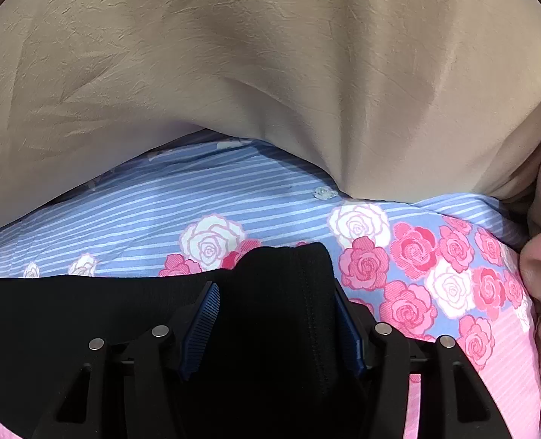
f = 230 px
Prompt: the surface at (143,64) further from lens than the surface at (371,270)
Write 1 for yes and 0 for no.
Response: 0

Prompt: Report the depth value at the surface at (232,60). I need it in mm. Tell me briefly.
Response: Maybe 89 millimeters.

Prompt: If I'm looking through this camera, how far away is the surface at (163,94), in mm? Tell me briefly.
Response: 101 millimeters from the camera.

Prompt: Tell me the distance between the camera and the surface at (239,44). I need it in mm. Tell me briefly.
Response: Maybe 80 millimeters.

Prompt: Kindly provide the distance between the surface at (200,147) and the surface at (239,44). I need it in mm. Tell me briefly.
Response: Best guess: 98 millimeters.

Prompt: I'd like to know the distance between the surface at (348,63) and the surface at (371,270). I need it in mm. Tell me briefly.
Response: It comes to 105 millimeters.

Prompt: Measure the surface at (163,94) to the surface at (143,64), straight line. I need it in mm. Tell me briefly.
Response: It comes to 23 millimeters.

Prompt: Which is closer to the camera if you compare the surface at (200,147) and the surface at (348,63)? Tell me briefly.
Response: That's the surface at (348,63).

